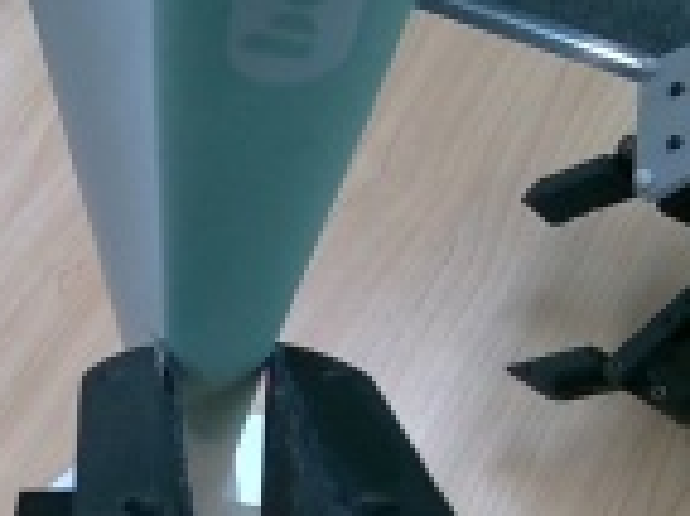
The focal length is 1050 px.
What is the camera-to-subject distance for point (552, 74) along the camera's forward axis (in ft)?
1.928

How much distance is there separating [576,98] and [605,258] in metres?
0.097

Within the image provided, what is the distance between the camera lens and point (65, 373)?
0.475 m

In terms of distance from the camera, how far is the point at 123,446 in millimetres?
85

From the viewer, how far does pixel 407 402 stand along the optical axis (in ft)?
1.571

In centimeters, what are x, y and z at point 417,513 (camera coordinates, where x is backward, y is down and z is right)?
(-7.8, 1.9, 0.5)

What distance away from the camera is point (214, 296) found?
0.093 m

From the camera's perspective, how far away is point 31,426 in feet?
1.506

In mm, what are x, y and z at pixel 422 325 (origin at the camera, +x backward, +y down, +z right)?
(-501, 32, 33)

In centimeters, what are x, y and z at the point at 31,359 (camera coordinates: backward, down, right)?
(-47.8, 4.7, -14.8)

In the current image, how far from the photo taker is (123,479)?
80 mm

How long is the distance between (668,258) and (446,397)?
12.6 cm

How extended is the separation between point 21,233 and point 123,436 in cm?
45.7

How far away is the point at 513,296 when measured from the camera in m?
0.511

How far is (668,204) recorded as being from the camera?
39.0cm
